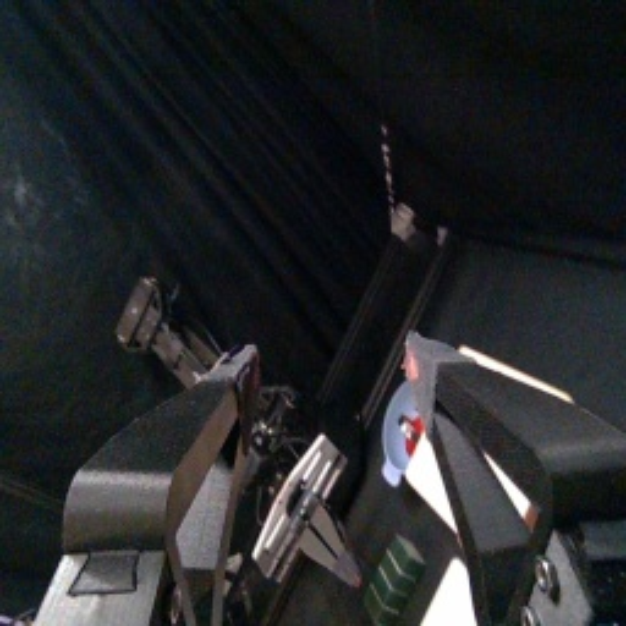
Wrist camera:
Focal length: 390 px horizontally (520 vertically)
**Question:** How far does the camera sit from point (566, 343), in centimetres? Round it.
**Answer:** 51

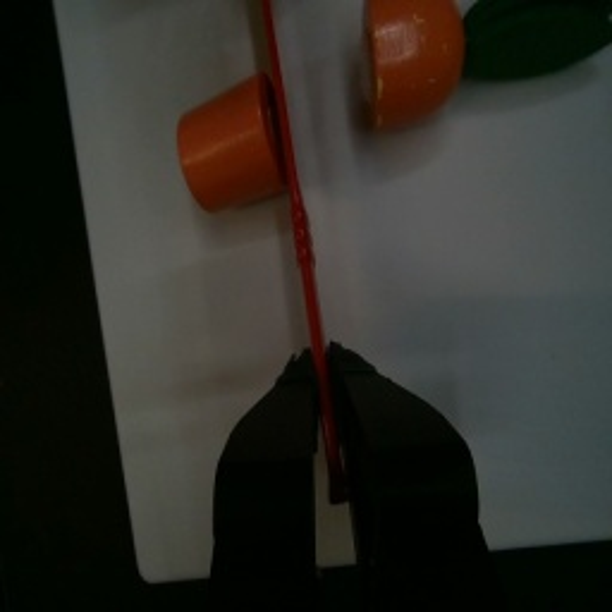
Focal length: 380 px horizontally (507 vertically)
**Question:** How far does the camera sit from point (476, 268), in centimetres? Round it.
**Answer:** 17

